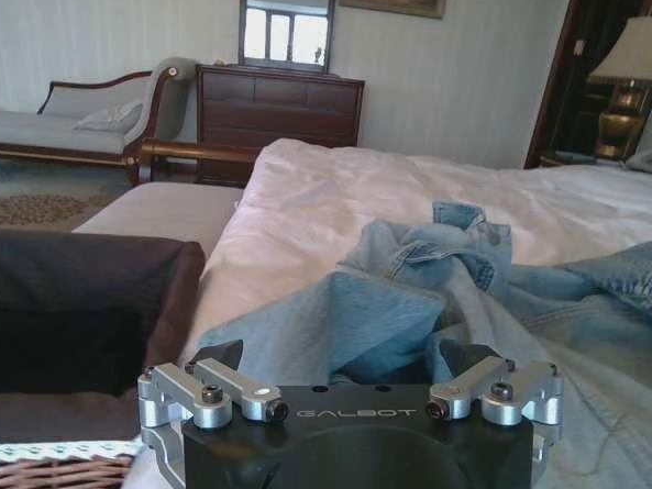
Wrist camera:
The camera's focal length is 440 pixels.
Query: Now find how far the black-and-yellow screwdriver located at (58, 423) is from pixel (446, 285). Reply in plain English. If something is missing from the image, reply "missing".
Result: missing
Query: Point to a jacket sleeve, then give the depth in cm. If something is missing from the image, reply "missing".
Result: (351, 325), 30 cm
